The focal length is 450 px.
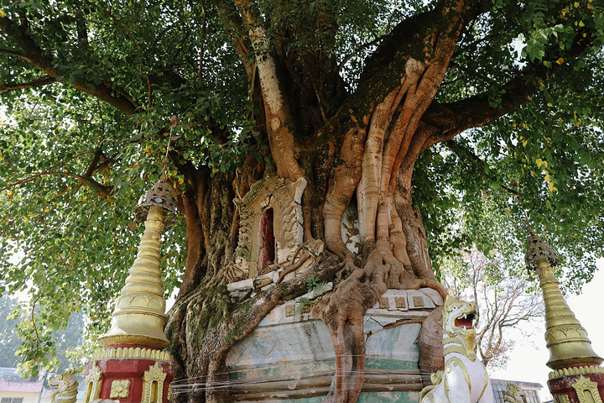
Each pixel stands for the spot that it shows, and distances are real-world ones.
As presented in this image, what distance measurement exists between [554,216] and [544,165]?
318 cm

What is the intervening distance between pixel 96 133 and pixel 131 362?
6.54 metres

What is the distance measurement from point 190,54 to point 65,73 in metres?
2.49

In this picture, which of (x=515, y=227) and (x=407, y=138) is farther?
(x=515, y=227)

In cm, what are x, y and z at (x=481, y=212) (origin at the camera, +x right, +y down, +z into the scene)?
(467, 29, 1176)

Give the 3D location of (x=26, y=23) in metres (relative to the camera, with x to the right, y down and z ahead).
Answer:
(-4.35, -2.80, 7.15)

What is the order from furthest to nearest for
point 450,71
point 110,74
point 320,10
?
1. point 450,71
2. point 110,74
3. point 320,10

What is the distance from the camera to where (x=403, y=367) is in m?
4.99

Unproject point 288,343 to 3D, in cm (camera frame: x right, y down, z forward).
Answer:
(-16, 165, 526)

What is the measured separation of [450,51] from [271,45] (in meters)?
2.68

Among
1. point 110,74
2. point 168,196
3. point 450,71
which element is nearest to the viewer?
point 168,196

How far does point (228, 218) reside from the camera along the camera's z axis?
24.1 feet

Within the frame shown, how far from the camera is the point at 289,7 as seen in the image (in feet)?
21.4

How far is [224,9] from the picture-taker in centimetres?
744

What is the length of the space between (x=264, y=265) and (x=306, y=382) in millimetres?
1865

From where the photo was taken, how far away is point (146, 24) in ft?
24.8

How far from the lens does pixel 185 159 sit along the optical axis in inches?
271

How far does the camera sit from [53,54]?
7395 mm

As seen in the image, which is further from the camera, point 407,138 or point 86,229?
point 86,229

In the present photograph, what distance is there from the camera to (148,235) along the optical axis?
4340 millimetres

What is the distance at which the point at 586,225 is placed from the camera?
32.0 feet

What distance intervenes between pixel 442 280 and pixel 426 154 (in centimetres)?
677
